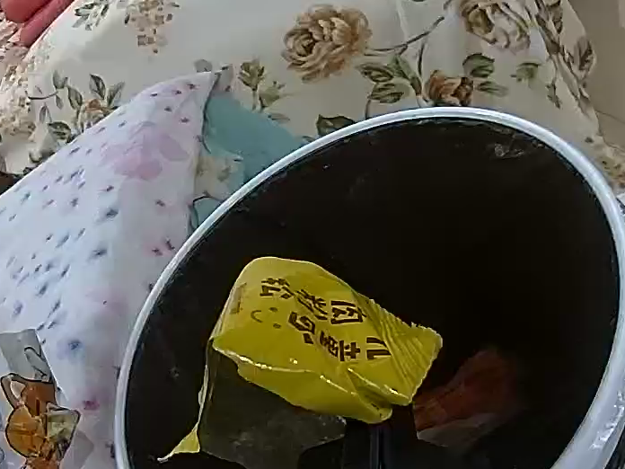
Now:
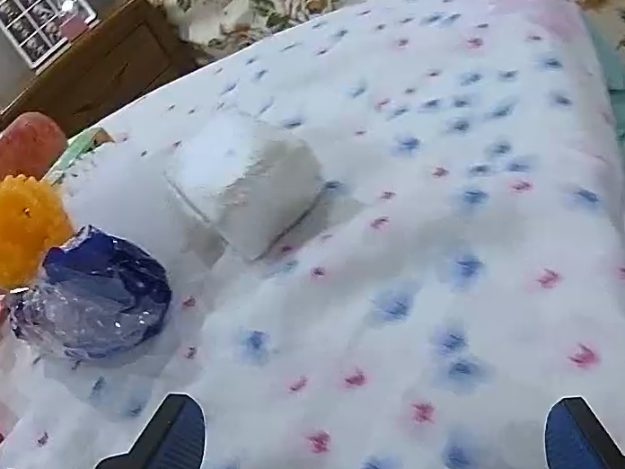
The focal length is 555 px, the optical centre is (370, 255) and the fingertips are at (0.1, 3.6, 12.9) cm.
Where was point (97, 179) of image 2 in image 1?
out of view
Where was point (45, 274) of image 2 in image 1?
out of view
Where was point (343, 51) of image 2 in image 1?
[20, 217]
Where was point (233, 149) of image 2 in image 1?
out of view
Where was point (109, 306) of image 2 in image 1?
out of view
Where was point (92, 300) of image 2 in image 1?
out of view
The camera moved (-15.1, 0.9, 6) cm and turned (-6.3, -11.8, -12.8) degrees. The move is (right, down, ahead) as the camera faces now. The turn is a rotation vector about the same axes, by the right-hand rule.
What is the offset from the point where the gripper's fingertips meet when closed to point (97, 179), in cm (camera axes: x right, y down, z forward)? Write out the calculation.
In image 1: out of view, so can't triangulate
Estimated depth ≈ 24.2 cm
Right of the camera ≈ -13.1 cm
Down from the camera ≈ -3.7 cm
From the fingertips = (right, down, depth) − fingertips = (-13.1, -3.7, 24.2) − (0.1, 3.6, 12.9) = (-13.2, -7.3, 11.3) cm
Between the fingers? no
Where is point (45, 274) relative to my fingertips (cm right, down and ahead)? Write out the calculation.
In image 1: out of view, so can't triangulate
Estimated depth ≈ 19.4 cm
Right of the camera ≈ -13.0 cm
Down from the camera ≈ 0.7 cm
From the fingertips = (right, down, depth) − fingertips = (-13.0, 0.7, 19.4) − (0.1, 3.6, 12.9) = (-13.1, -2.9, 6.5) cm
Between the fingers? no
